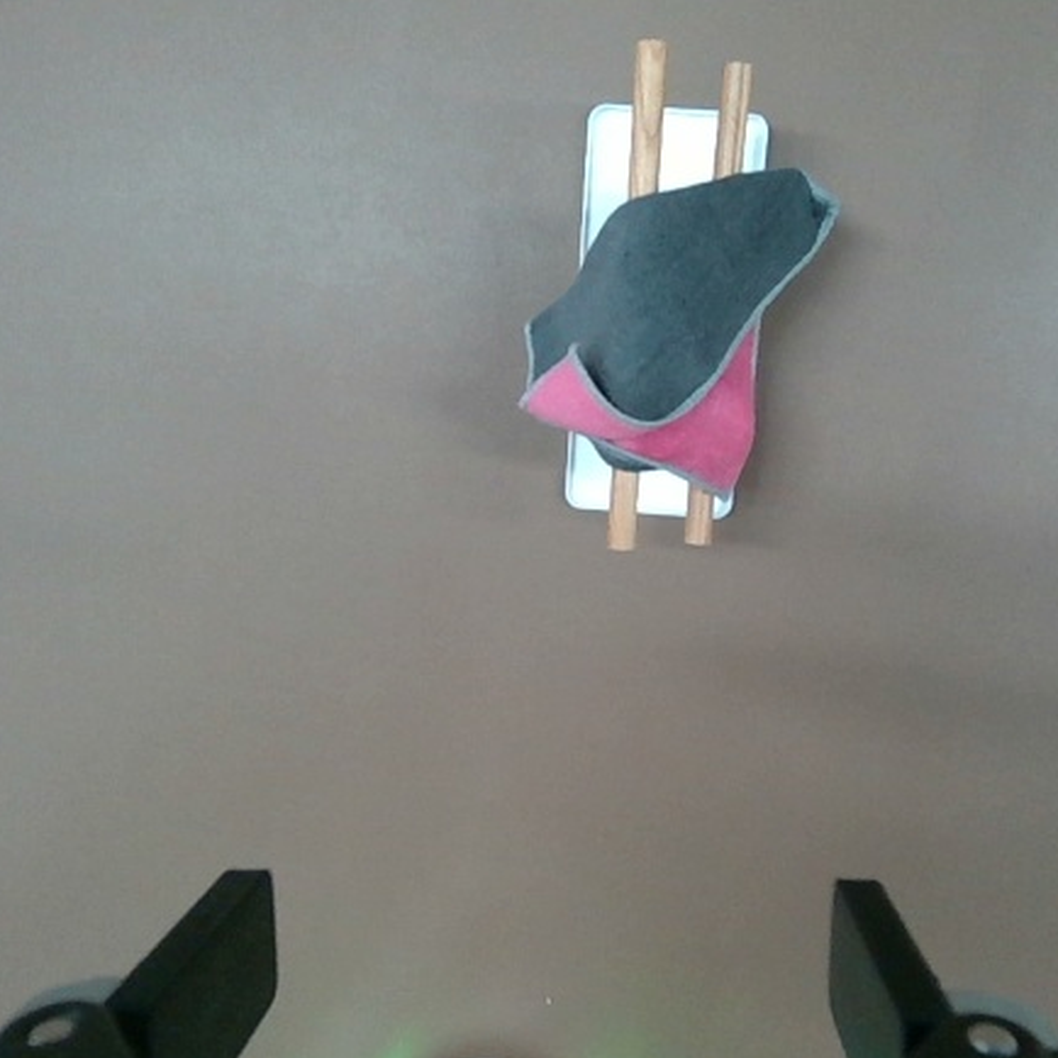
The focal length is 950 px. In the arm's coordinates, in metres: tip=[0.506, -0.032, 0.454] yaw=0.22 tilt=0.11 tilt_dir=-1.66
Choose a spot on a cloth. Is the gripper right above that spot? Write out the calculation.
Cloth: pixel (642, 352)
Going straight down, the gripper lands at: (621, 531)
Gap right in the image ≈ 0.016 m
Gap up in the image ≈ 0.108 m
Image right, in the arm's axes = (cos(yaw), sin(yaw)) = (cos(0.22), sin(0.22)) = (0.976, 0.218)
Image up, in the arm's axes = (-sin(yaw), cos(yaw)) = (-0.218, 0.976)
Move = gap right × image right + gap up × image up = 0.016 × (0.976, 0.218) + 0.108 × (-0.218, 0.976) = (-0.008, 0.109) m
New position = tip + move = (0.506, -0.032) + (-0.008, 0.109) = (0.498, 0.077) m
Distance to move = √((-0.008)² + 0.109²) = 0.109 m
Lined up (within 0.02 m)? 0.109 ≥ 0.02, so no
